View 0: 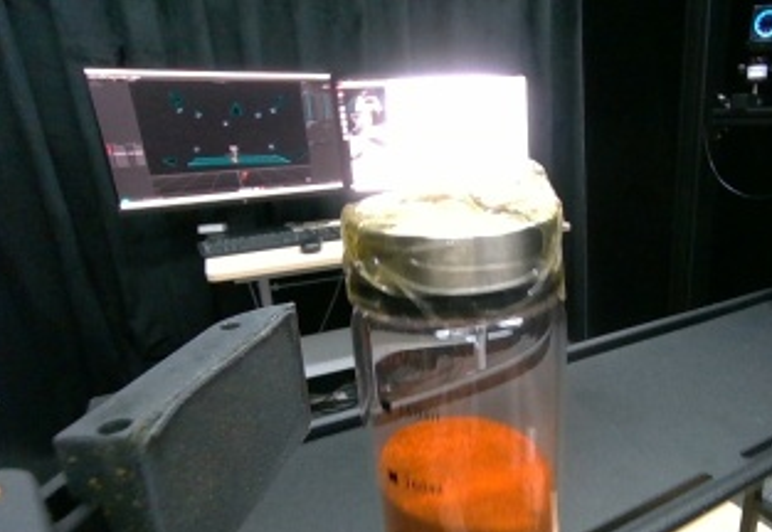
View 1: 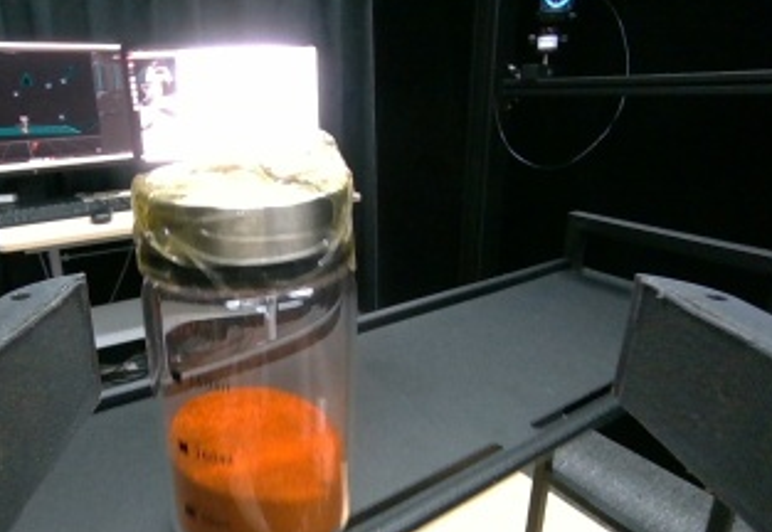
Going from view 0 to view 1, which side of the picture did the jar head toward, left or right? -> left
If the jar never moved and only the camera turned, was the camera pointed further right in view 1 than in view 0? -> yes
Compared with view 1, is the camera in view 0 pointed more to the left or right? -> left
